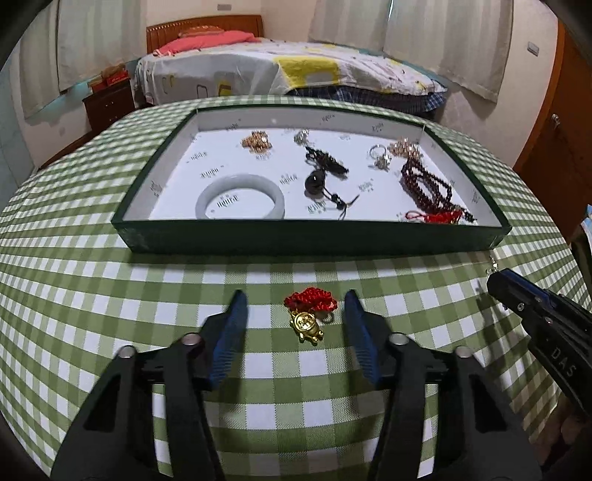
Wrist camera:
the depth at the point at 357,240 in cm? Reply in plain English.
Measured from the camera, the point at 357,240 is 13.9 centimeters away.
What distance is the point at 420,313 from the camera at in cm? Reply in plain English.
The point at 420,313 is at a depth of 12.9 centimeters.
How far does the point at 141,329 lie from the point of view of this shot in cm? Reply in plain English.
The point at 141,329 lies at roughly 10.7 centimeters from the camera.
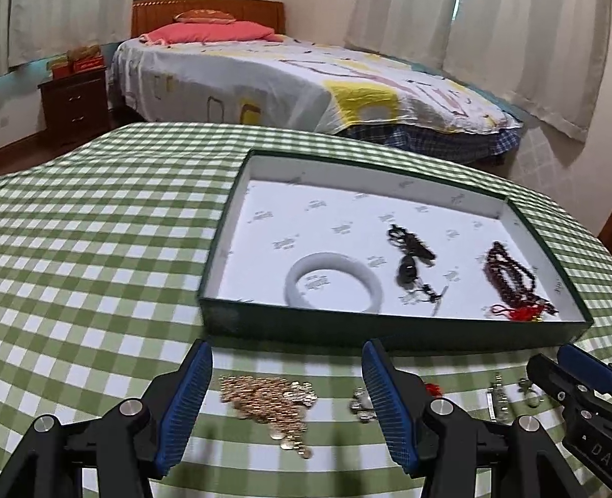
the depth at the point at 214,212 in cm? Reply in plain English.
Measured from the camera, the point at 214,212 is 28.1 centimeters away.
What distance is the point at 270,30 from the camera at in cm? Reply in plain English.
The point at 270,30 is at a depth of 189.4 centimeters.
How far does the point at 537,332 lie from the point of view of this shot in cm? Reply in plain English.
The point at 537,332 lies at roughly 18.5 centimeters from the camera.
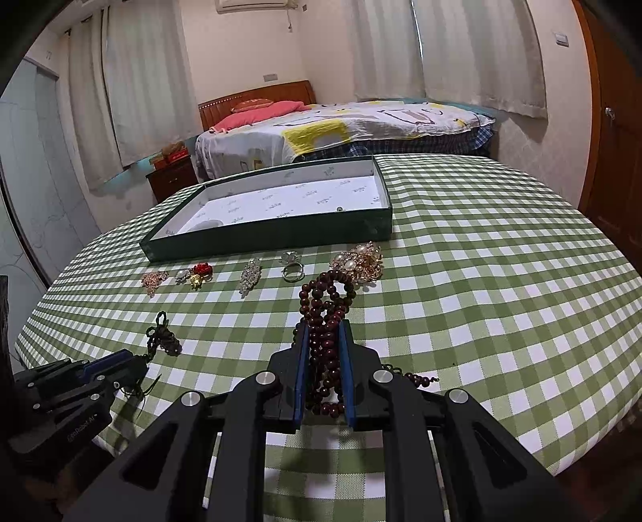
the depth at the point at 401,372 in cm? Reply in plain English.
Measured from the camera, the point at 401,372 is 13.2 centimeters away.
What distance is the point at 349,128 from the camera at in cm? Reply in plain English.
The point at 349,128 is at a depth of 69.4 centimeters.
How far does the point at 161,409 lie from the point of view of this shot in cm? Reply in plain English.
The point at 161,409 lies at roughly 12.5 centimeters from the camera.
